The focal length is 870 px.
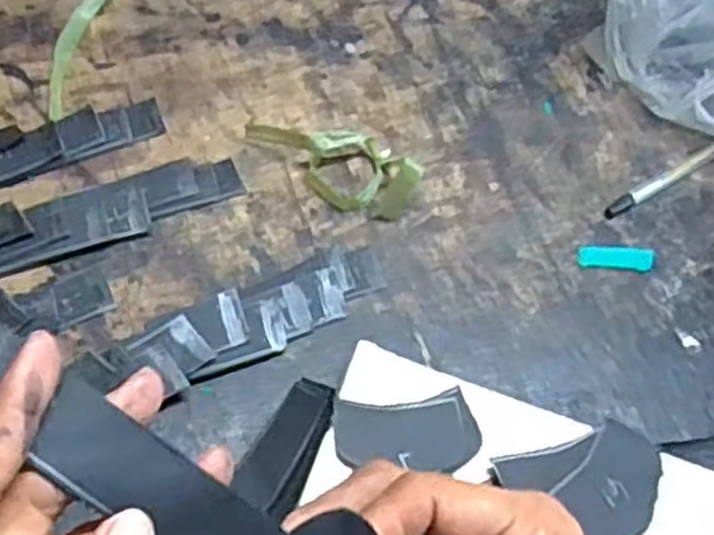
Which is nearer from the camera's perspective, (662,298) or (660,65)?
(662,298)

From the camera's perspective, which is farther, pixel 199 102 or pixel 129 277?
pixel 199 102

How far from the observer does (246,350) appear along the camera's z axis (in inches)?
16.52

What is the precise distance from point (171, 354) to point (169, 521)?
0.169m

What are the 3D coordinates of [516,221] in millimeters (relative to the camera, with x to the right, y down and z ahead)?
(86, -26, 489)

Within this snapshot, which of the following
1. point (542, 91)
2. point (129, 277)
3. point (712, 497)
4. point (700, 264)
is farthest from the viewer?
point (542, 91)

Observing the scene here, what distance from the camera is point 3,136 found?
47.2 cm

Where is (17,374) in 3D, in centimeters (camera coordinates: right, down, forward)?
(-9.1, 2.9, 22.3)

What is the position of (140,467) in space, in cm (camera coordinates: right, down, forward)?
(-6.2, 5.7, 24.3)

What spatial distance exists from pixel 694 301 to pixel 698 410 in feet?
0.209

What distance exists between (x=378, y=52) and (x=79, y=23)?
19.0cm

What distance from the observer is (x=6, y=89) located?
50.1 cm

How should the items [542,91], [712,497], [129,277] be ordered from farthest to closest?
[542,91]
[129,277]
[712,497]

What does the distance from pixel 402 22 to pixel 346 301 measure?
217mm

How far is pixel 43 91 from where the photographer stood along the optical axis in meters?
0.503

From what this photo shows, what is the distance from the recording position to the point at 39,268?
1.426 feet

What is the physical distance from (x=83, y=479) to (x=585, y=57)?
0.438 m

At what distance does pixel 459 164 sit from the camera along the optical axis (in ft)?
1.668

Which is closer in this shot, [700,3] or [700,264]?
[700,264]

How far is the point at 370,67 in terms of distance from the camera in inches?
21.40

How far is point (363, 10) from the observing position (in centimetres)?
57.0

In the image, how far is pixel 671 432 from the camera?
1.411 ft

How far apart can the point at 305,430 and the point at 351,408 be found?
0.023 meters
